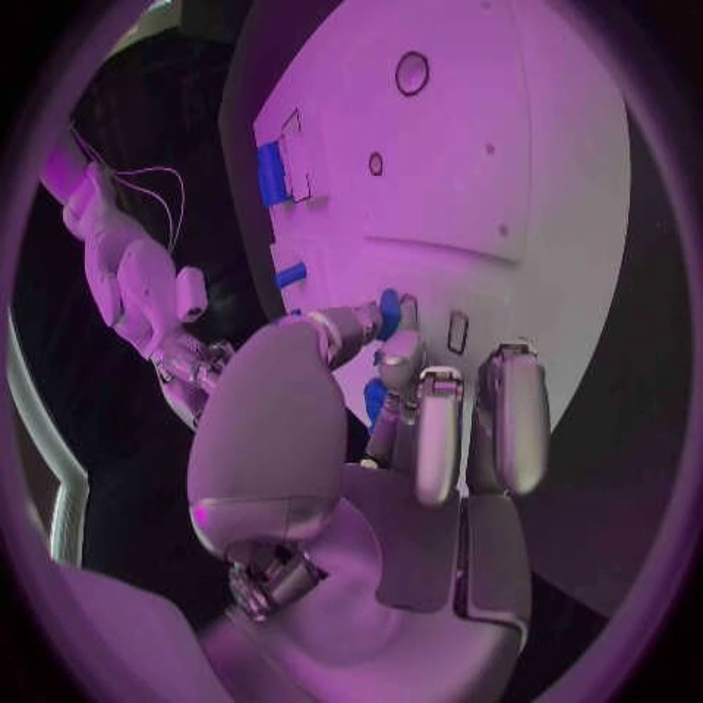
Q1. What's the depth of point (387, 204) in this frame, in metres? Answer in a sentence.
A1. Measured from the camera, point (387, 204) is 0.116 metres away.

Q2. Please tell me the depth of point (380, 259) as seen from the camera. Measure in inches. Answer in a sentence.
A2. The camera is separated from point (380, 259) by 5.6 inches.

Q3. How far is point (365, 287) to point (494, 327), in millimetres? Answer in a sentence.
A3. Measured point to point, point (365, 287) and point (494, 327) are 106 millimetres apart.

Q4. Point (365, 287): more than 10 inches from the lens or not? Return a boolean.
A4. False

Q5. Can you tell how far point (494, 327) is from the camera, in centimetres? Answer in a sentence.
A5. Seen from the camera, point (494, 327) lies at a depth of 9.4 centimetres.

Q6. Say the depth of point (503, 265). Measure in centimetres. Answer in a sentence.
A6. The distance between the lens and point (503, 265) is 7.8 centimetres.

